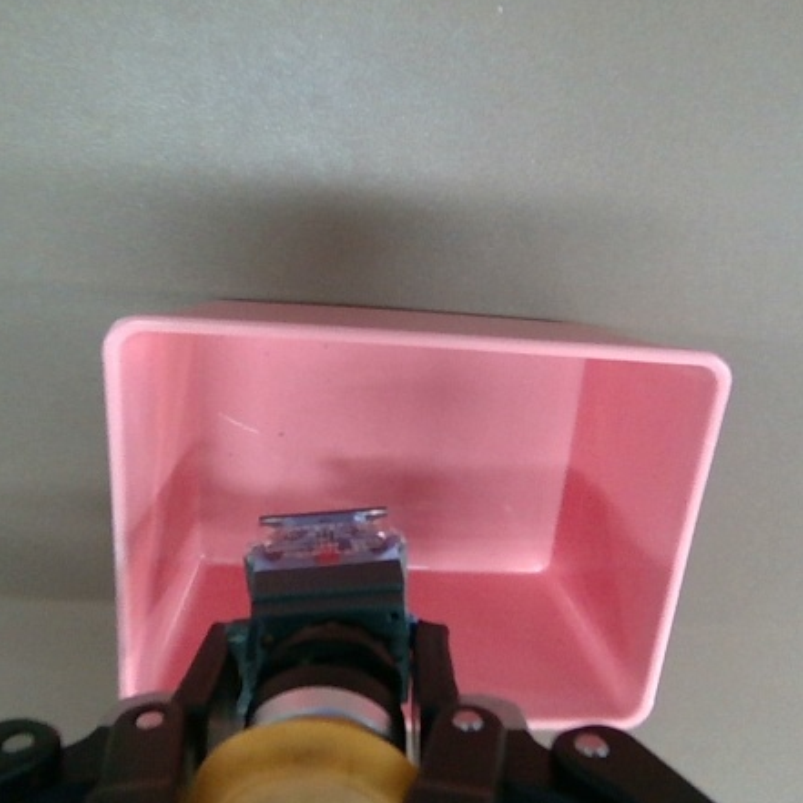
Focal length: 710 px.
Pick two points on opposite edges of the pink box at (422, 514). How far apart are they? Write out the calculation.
Physical size: about 14.3 cm
Endpoints: (111, 490), (690, 536)
Size in pixels = sqrt((690 - 111)^2 + (536 - 490)^2) = 581 px
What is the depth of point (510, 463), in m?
0.25
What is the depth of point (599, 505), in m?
0.23
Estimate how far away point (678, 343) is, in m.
0.24
